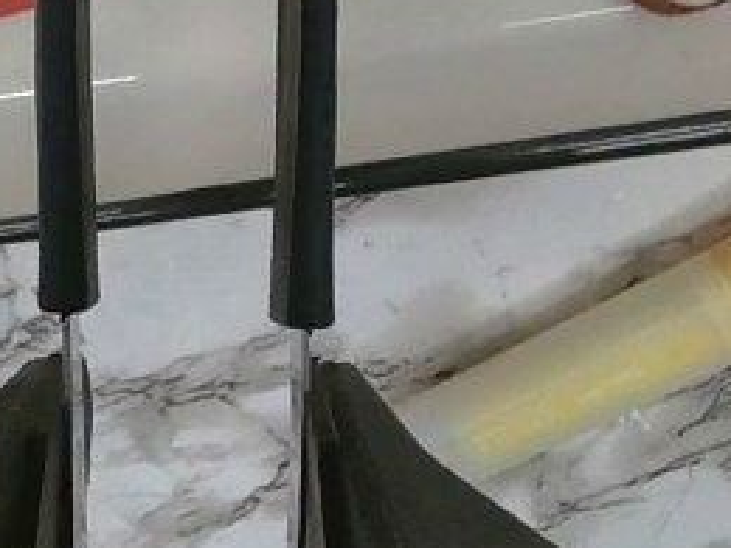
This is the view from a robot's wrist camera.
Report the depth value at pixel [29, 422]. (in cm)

about 11.1 centimetres

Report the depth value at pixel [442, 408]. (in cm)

about 23.0 centimetres

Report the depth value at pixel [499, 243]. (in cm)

about 22.4 centimetres

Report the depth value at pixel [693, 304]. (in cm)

about 21.6 centimetres

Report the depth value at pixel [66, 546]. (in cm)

about 10.9 centimetres

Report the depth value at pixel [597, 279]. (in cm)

about 22.9 centimetres

